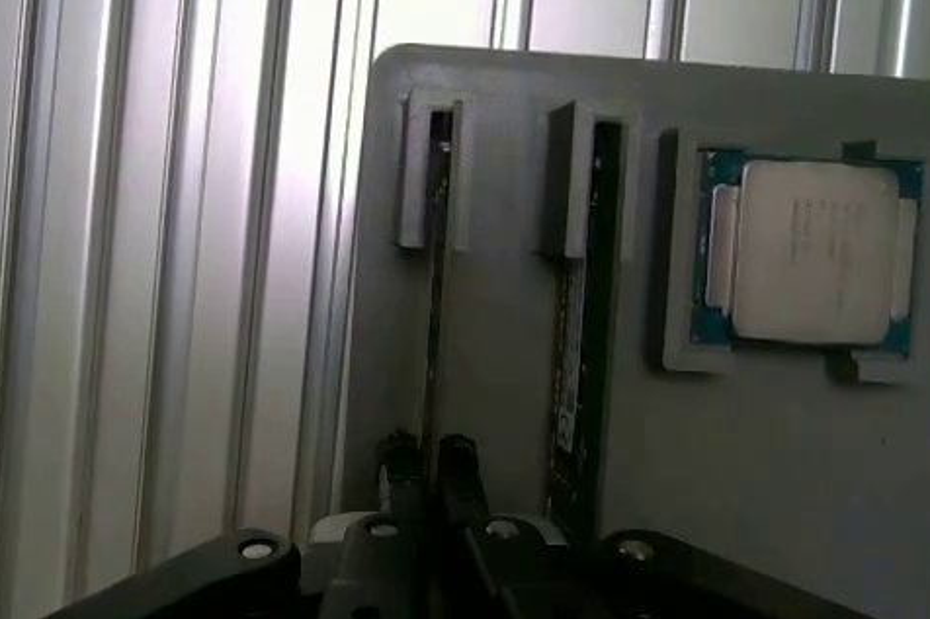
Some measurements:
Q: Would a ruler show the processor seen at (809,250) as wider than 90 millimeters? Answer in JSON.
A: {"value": false}
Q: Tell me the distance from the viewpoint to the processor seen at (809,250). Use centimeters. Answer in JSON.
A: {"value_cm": 17.7}
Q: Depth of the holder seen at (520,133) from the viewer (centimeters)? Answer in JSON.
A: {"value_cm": 18.9}
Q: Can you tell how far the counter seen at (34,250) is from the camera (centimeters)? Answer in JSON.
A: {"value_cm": 19.7}
